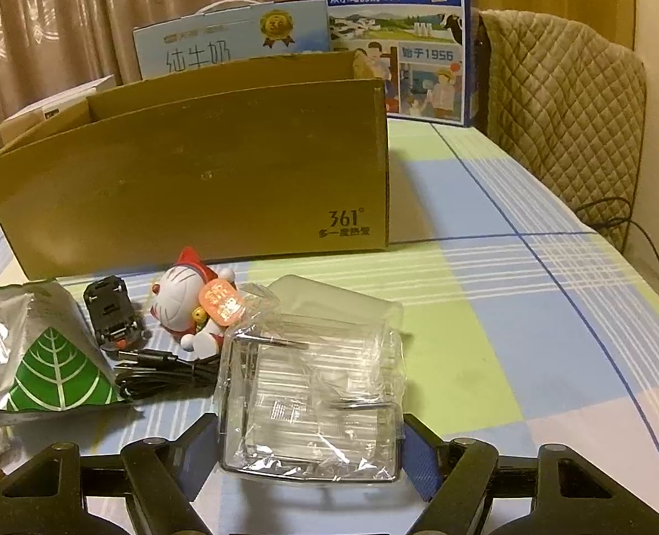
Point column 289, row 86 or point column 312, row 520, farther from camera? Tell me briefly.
Point column 289, row 86, it's more distant.
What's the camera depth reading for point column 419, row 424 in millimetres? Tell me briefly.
Point column 419, row 424 sits about 120 millimeters away.
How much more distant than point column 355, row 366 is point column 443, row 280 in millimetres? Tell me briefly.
140 millimeters behind.
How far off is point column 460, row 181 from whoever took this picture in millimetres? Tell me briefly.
Somewhere near 415 millimeters.
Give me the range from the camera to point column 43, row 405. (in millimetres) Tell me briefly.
I'd estimate 167 millimeters.
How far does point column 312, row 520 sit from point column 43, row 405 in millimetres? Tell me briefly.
About 147 millimeters.
